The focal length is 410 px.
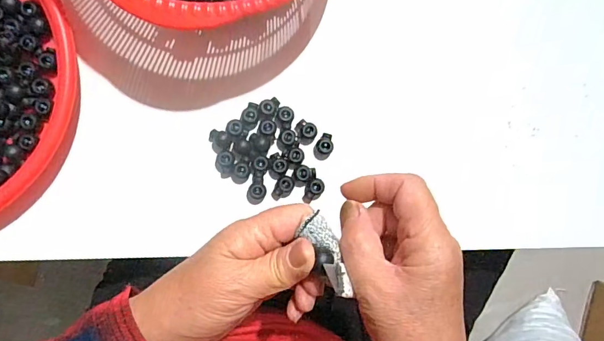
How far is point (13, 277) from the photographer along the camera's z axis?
2.727ft

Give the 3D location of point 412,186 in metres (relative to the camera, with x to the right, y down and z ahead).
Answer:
(0.066, 0.010, 0.243)

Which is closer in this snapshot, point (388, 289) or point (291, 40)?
point (388, 289)

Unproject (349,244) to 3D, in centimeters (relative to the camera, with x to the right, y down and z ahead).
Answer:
(2.8, 4.4, 24.3)

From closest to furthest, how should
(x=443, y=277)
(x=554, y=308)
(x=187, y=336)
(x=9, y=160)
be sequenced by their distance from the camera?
(x=443, y=277) < (x=187, y=336) < (x=9, y=160) < (x=554, y=308)

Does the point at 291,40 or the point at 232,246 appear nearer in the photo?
the point at 232,246

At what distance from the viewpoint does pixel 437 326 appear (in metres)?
0.221

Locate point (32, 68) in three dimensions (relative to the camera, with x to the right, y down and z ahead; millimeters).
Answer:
(-216, -81, 334)

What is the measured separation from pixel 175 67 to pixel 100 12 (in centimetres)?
7.6

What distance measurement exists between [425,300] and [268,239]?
9.7cm

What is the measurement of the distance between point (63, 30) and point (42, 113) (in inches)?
2.68

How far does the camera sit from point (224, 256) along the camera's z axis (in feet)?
0.808

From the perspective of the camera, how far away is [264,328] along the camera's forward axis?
363mm

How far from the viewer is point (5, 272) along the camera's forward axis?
81.8 centimetres

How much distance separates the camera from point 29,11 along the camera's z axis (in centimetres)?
33.5

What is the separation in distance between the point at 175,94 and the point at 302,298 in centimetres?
20.4

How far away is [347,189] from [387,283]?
0.216 feet

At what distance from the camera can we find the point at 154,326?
24.5 centimetres

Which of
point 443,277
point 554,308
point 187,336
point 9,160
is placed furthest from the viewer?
point 554,308

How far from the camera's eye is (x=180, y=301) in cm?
24.2

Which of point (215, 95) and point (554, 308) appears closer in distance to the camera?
point (215, 95)

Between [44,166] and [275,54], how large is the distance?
0.206m

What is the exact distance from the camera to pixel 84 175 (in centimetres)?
42.7
